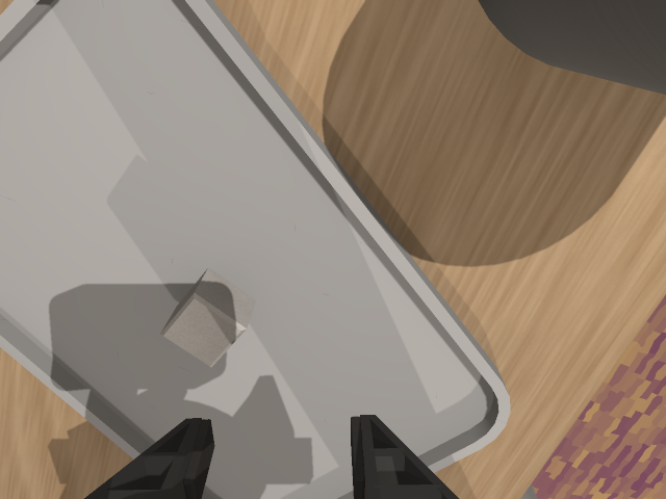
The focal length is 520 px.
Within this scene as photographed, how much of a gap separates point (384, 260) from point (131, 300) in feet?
0.310

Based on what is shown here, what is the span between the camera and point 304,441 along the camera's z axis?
21.9 centimetres

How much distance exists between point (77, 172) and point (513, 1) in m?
0.141

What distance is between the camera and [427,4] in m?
0.153

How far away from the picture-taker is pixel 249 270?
0.187 m

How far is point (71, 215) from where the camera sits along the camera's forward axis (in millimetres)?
181

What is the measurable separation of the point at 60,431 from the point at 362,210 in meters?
0.166

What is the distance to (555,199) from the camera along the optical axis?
0.578ft

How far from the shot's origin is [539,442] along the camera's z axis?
0.220m

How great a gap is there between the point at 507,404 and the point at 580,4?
151mm

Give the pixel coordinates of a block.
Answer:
(209, 318)

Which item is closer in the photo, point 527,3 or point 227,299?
point 527,3

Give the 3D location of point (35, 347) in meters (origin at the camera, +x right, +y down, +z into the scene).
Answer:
(-0.115, 0.038, 0.203)

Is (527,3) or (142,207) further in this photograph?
(142,207)

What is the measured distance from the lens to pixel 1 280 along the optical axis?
0.192 metres

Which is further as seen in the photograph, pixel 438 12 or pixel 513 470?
pixel 513 470

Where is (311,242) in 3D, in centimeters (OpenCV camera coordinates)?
(-0.7, -0.2, 18.2)

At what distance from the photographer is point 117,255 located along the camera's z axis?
0.612 ft

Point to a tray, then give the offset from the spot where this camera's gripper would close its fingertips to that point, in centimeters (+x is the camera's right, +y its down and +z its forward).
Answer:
(236,191), offset (-2.3, -5.4, 7.6)
